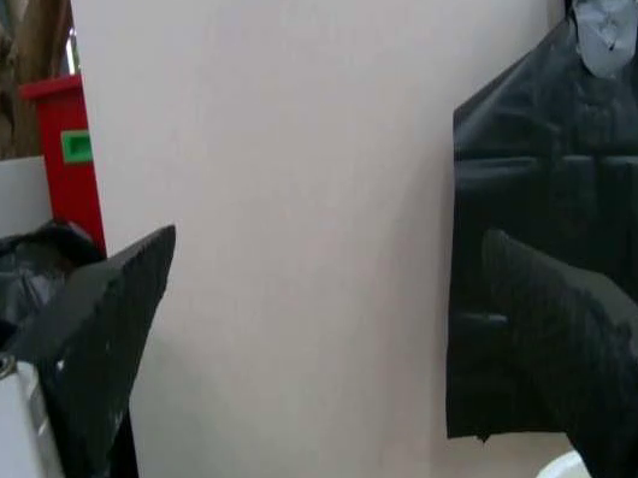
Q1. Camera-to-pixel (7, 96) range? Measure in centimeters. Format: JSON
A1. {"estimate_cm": 76.2}

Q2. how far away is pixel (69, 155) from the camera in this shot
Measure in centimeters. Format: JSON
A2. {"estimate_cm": 61.5}

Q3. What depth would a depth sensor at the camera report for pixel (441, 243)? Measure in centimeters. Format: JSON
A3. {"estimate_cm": 49.4}

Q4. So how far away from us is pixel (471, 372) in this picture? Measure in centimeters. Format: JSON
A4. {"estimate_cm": 44.3}

